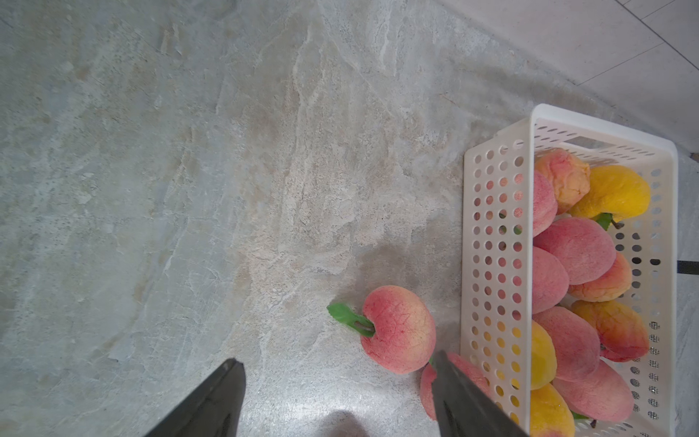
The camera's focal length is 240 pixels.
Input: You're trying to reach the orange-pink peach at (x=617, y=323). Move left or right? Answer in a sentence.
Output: To line up with the orange-pink peach at (x=617, y=323), the gripper must shift right.
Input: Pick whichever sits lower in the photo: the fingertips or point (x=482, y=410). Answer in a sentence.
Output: Point (x=482, y=410) is lower in the photo.
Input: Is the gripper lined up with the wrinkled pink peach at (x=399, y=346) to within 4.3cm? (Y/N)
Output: N.
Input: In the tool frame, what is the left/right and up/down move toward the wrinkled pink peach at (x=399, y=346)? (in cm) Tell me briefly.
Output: Move the gripper 4.4cm to the right and 7.4cm down.
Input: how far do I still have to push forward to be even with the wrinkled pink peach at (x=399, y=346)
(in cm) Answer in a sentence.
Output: Only counting the approach direction, the wrinkled pink peach at (x=399, y=346) is forward of the fingertip plane by 6.6cm.
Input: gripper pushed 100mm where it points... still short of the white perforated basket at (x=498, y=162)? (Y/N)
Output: Y.
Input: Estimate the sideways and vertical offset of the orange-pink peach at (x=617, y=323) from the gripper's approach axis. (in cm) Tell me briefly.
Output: Go 32.5cm to the right and 13.6cm down.
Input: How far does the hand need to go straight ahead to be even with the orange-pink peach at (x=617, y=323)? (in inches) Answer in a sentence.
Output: The gripper's remaining advance to be level with the orange-pink peach at (x=617, y=323) is 5.7in.
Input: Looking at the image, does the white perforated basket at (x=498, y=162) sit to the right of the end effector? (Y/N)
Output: Y.
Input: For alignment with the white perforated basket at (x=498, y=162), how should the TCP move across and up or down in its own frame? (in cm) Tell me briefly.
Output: Go 15.6cm to the right and 3.1cm up.
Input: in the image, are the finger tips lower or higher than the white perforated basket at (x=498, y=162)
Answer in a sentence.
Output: The finger tips are lower in the image.
